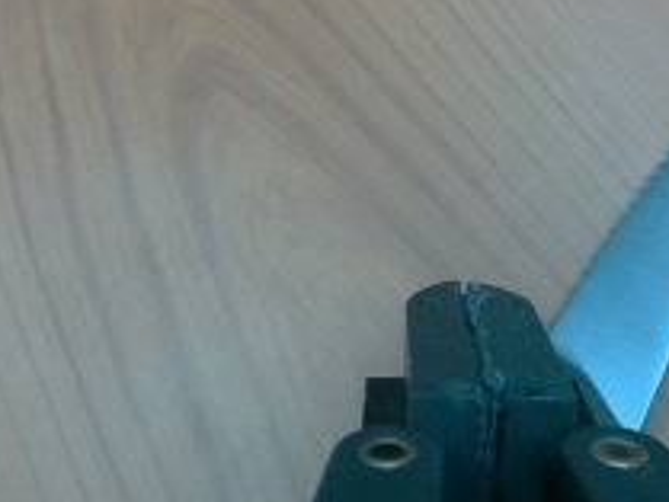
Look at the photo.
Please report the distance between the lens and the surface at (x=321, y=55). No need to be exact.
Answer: Maybe 14 cm.
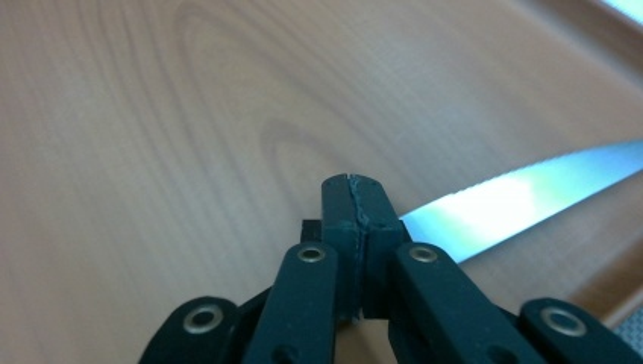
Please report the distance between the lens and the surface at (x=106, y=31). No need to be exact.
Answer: Maybe 17 cm.
